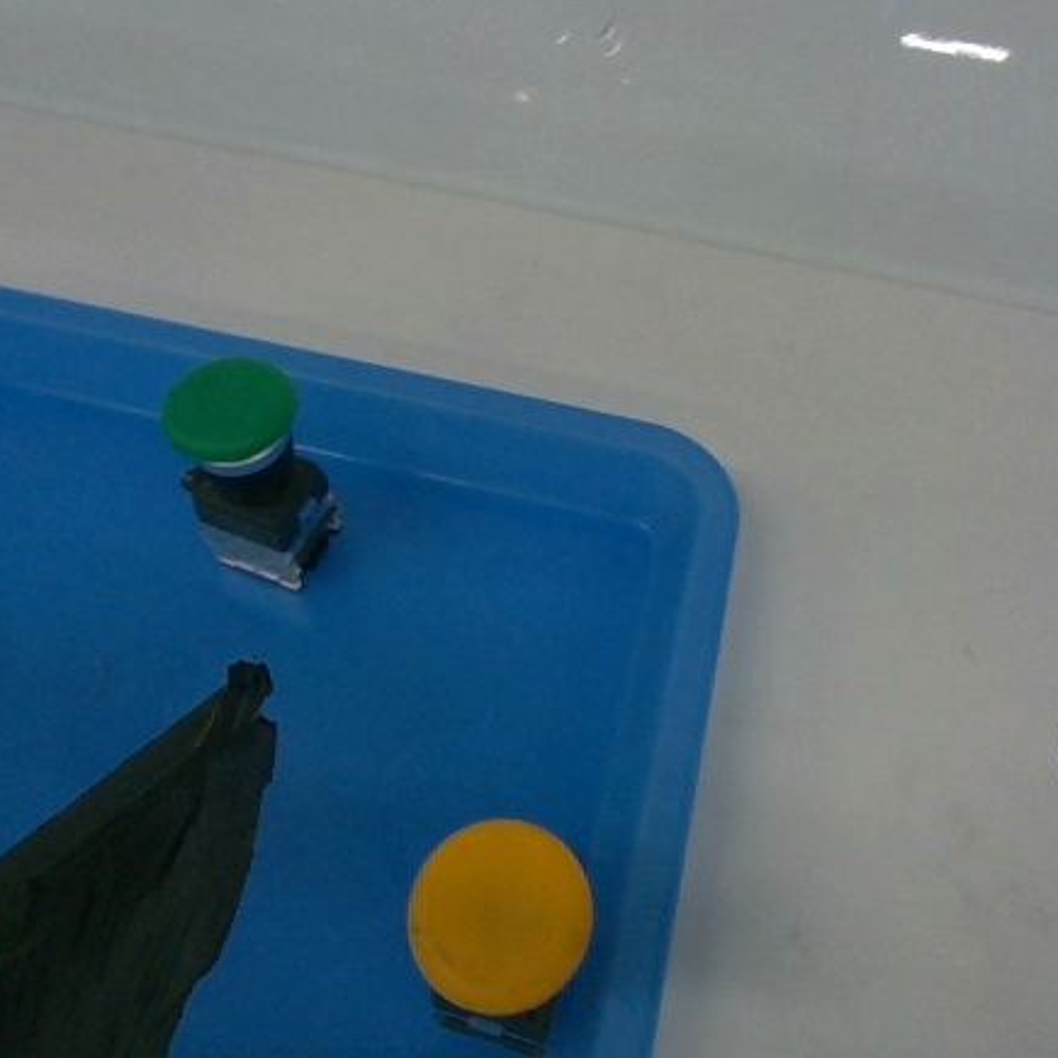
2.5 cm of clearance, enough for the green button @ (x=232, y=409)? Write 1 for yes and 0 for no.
0
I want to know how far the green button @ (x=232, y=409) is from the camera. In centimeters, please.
I'd say 27.6 cm.
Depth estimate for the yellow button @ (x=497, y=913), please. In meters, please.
That's 0.202 m.
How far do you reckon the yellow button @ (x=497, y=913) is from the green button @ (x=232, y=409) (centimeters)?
Looks like 15.6 cm.
